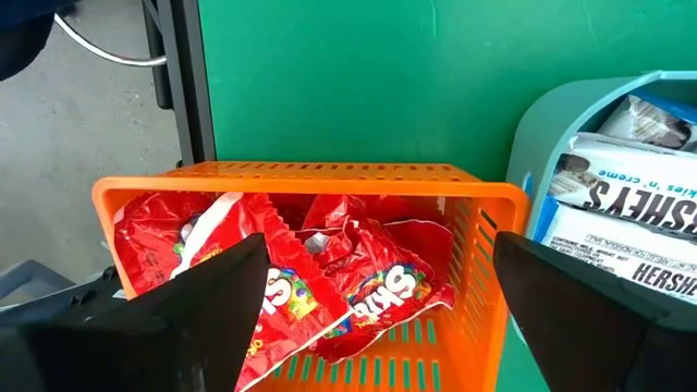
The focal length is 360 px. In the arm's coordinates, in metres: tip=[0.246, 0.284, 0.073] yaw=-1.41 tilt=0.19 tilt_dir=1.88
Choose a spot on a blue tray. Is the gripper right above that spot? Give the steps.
Blue tray: pixel (546, 142)
Where the gripper would land: (393, 198)
Offset right in the image ≈ 0.048 m
Offset up in the image ≈ 0.033 m
Image right, in the arm's axes = (cos(yaw), sin(yaw)) = (cos(-1.41), sin(-1.41)) = (0.160, -0.987)
Image up, in the arm's axes = (-sin(yaw), cos(yaw)) = (0.987, 0.160)
Move = offset right × image right + offset up × image up = 0.048 × (0.160, -0.987) + 0.033 × (0.987, 0.160) = (0.040, -0.042) m
Target = tip + move = (0.246, 0.284) + (0.040, -0.042) = (0.286, 0.242) m
Distance to move = √(0.040² + (-0.042)²) = 0.058 m
Lined up (within 0.02 m)? 0.058 ≥ 0.02, so no
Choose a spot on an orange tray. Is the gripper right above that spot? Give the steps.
Orange tray: pixel (466, 315)
Where the gripper would land: (393, 198)
Offset right in the image ≈ 0.036 m
Offset up in the image ≈ -0.050 m
Image right, in the arm's axes = (cos(yaw), sin(yaw)) = (cos(-1.41), sin(-1.41)) = (0.160, -0.987)
Image up, in the arm's axes = (-sin(yaw), cos(yaw)) = (0.987, 0.160)
Move = offset right × image right + offset up × image up = 0.036 × (0.160, -0.987) + (-0.050) × (0.987, 0.160) = (-0.044, -0.044) m
Target = tip + move = (0.246, 0.284) + (-0.044, -0.044) = (0.202, 0.240) m
Distance to move = √((-0.044)² + (-0.044)²) = 0.062 m
Lined up (within 0.02 m)? 0.062 ≥ 0.02, so no
